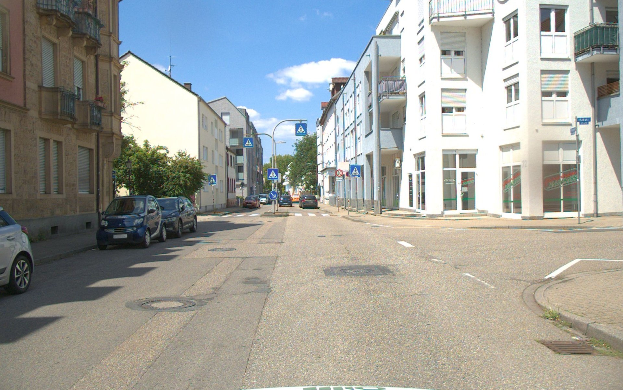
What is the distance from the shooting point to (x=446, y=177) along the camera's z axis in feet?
90.8

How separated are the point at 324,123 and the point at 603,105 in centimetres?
5155

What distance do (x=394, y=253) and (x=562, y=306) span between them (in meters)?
6.29

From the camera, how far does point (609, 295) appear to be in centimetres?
720

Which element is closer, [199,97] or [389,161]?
[389,161]

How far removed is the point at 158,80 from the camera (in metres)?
45.1

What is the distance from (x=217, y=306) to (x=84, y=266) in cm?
617

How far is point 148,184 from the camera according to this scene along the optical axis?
135ft

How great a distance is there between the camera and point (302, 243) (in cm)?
1541

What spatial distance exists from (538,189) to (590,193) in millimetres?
2508

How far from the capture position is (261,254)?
43.2ft

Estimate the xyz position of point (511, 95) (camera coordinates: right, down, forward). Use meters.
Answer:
(9.20, -4.36, 24.78)

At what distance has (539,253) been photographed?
39.0 ft

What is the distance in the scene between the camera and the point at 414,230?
65.5ft

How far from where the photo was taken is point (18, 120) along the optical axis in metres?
16.2

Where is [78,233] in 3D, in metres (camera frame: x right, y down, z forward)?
(-9.23, 1.53, 20.28)

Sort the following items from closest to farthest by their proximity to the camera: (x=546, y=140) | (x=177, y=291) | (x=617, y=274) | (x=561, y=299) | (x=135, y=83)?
(x=561, y=299) → (x=177, y=291) → (x=617, y=274) → (x=546, y=140) → (x=135, y=83)

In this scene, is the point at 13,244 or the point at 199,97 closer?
the point at 13,244

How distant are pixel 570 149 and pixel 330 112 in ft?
133

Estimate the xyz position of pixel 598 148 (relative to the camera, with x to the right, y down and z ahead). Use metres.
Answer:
(12.72, -1.85, 23.62)

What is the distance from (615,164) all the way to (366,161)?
16.5 metres

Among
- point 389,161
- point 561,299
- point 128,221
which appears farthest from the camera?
point 389,161
